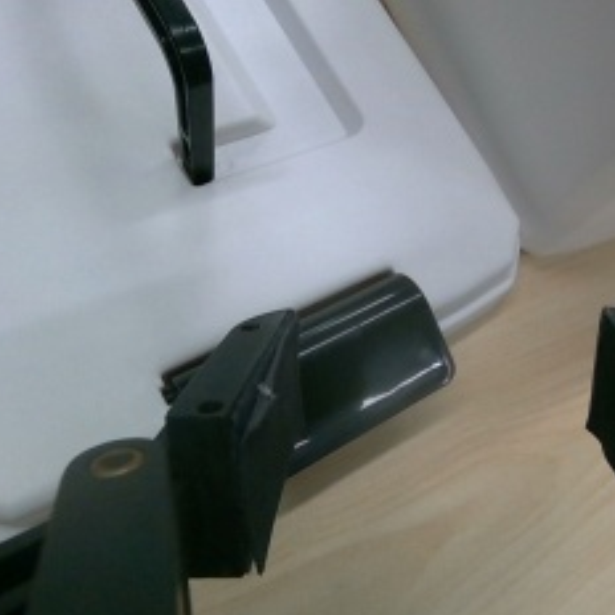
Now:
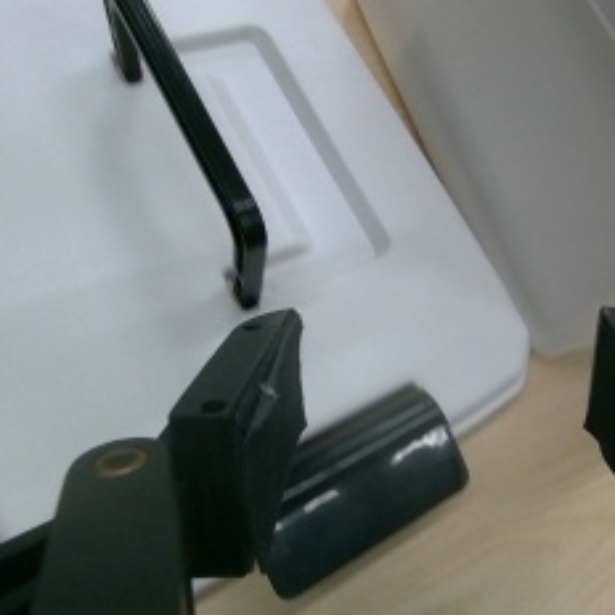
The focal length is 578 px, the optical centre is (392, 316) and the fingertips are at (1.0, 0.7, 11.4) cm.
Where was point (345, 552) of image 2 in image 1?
[317, 452]
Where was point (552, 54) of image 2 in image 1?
out of view
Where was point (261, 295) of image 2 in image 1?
[214, 171]
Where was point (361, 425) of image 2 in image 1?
[333, 310]
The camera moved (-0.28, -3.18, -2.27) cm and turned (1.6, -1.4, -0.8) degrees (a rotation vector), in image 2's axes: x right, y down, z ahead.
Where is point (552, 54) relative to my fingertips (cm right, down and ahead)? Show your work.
Match in image 1: out of view, so can't triangulate
Depth: about 17.2 cm
Right of the camera = (x - centre x) * depth / focal length = (552 - 392) * 17.2 / 578 = 4.8 cm
Down from the camera = (y - centre y) * depth / focal length = (54 - 316) * 17.2 / 578 = -7.8 cm
From the fingertips = (right, down, depth) - fingertips = (4.8, -7.8, 17.2) - (1.0, 0.7, 11.4) = (3.8, -8.5, 5.8) cm
Between the fingers? no
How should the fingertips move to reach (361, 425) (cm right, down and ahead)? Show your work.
Match in image 1: (333, 310)
Lens distortion: small
Corrected for the turn = (333, 310) rotated by (-1.6, 1.4, 0.8) degrees = (347, 325)
Parallax in y = 325 - 425 = -100 px
Pixels from centre = 325 - 316 = 9 px
Depth = (focal length * move down - pixels from centre * move ahead) / parallax = (578 * (-3.18) - 9 * (-2.27)) / (-100) = (-1838.04 - (-20.43)) / (-100) = -1817.61 / (-100) = 18.2 cm
Right of the camera = (x - centre x) * depth / focal length = (361 - 392) * 18.2 / 578 = -1.0 cm
Down from the camera = (y - centre y) * depth / focal length = (425 - 316) * 18.2 / 578 = 3.4 cm
From the fingertips = (right, down, depth) - fingertips = (-1.0, 3.4, 18.2) - (1.0, 0.7, 11.4) = (-2.0, 2.7, 6.8) cm
Between the fingers? no
